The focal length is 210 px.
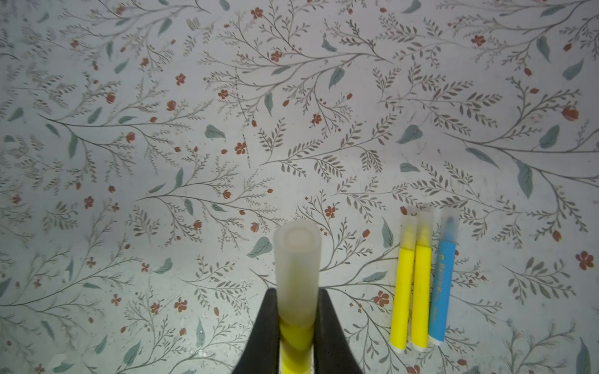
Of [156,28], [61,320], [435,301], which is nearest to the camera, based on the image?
[435,301]

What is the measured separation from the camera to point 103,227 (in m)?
0.296

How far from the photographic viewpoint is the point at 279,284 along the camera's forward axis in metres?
0.076

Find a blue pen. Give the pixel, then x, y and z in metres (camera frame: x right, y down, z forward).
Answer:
(442, 284), at (0.154, 0.100, 0.221)

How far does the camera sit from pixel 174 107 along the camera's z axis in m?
0.311

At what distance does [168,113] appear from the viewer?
310 millimetres

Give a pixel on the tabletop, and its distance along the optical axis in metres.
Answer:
(194, 129), 0.301 metres

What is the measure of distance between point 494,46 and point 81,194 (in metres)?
0.597

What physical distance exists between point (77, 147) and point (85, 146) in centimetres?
1.4

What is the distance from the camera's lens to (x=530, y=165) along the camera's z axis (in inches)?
9.35

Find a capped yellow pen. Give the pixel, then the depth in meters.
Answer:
[296, 344], 0.079 meters

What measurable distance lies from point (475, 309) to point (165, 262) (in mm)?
371

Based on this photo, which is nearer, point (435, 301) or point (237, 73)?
point (435, 301)

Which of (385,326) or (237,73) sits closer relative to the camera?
(385,326)

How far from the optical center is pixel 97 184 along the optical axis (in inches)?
12.12

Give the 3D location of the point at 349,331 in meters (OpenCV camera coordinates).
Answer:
(0.060, 0.158, 0.238)

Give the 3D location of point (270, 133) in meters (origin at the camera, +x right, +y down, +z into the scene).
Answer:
(-0.036, -0.064, 0.285)

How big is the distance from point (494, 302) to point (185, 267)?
0.361 metres

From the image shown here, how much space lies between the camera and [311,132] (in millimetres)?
278

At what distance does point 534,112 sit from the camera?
245 millimetres
